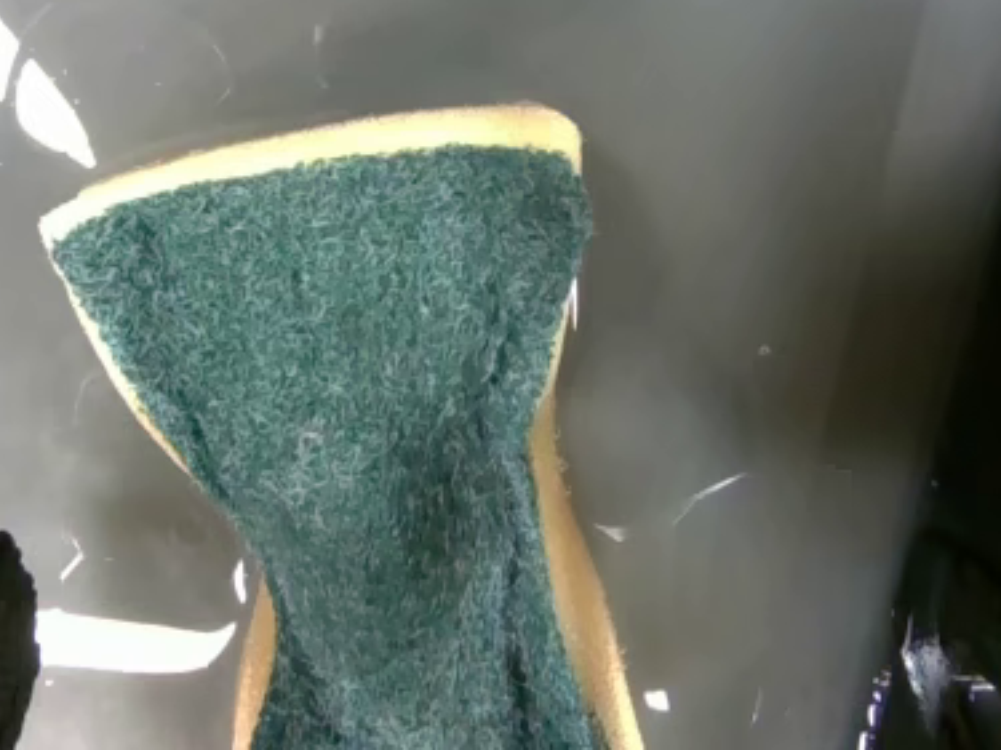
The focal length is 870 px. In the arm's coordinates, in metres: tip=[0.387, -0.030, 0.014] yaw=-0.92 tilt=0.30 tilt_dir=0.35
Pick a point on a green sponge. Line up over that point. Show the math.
Green sponge: pixel (372, 457)
Spot straight below the gripper: (458, 578)
Error right in the picture ≈ -0.010 m
Error up in the picture ≈ 0.015 m
Picture right, in the arm's axes = (cos(yaw), sin(yaw)) = (cos(-0.92), sin(-0.92)) = (0.606, -0.796)
Picture up, in the arm's axes = (-sin(yaw), cos(yaw)) = (0.796, 0.606)
Move = error right × picture right + error up × picture up = -0.010 × (0.606, -0.796) + 0.015 × (0.796, 0.606) = (0.006, 0.017) m
Goal = tip + move = (0.387, -0.030) + (0.006, 0.017) = (0.393, -0.013) m
Length of the move = √(0.006² + 0.017²) = 0.018 m
Lined up to begin with (within 0.02 m)? 0.018 < 0.02, so yes
